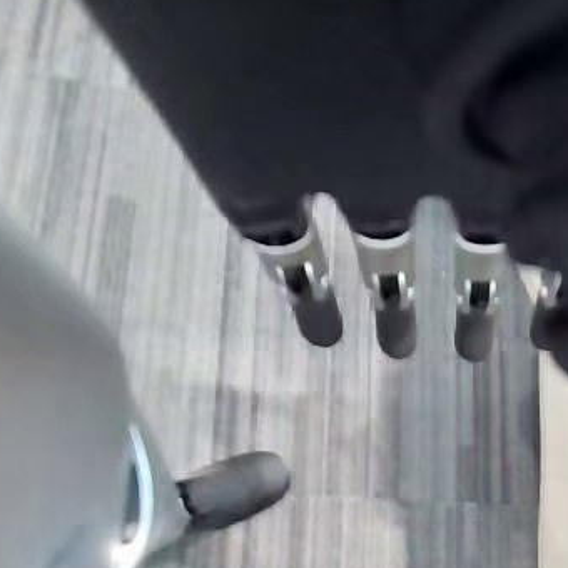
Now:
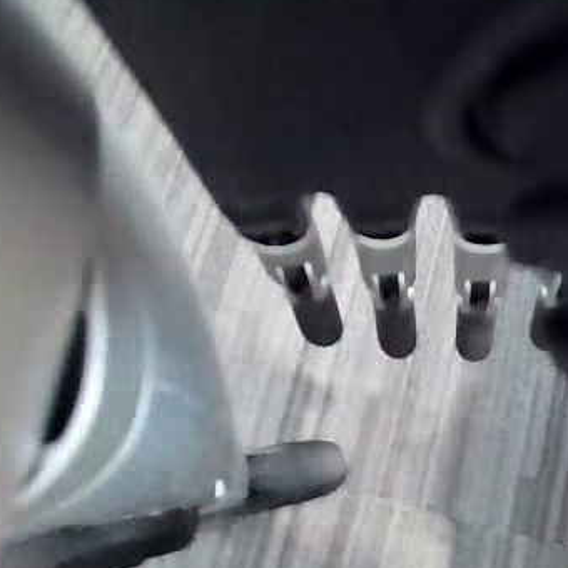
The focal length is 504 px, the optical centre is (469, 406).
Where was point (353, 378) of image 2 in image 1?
[277, 383]
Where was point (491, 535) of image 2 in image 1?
[442, 509]
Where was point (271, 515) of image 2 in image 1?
[223, 534]
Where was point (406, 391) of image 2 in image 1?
[333, 387]
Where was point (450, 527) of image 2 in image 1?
[400, 509]
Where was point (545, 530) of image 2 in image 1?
[490, 493]
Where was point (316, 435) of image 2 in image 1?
[251, 446]
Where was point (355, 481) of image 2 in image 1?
[299, 485]
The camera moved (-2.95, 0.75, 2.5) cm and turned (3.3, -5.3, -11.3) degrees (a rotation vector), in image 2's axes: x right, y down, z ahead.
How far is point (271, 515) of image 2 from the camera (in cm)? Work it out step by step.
Match in image 1: (223, 534)
Lens distortion: small
Without the rotation = (223, 534) rotated by (-3.3, 5.3, 11.3) degrees = (253, 514)
Parallax in x = 253 - 271 = -18 px
Pixels from centre = 253 - 469 = -216 px
Depth = (focal length * move right - pixels from centre * move ahead) / parallax = (504 * (-2.95) - (-216) * 2.5) / (-18) = (-1486.8 - (-540)) / (-18) = -946.8 / (-18) = 52.6 cm
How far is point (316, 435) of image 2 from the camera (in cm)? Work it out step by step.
Match in image 1: (251, 446)
Lens distortion: small
Without the rotation = (251, 446) rotated by (-3.3, 5.3, 11.3) degrees = (297, 436)
Parallax in x = 297 - 316 = -19 px
Pixels from centre = 297 - 469 = -172 px
Depth = (focal length * move right - pixels from centre * move ahead) / parallax = (504 * (-2.95) - (-172) * 2.5) / (-19) = (-1486.8 - (-430)) / (-19) = -1056.8 / (-19) = 55.6 cm
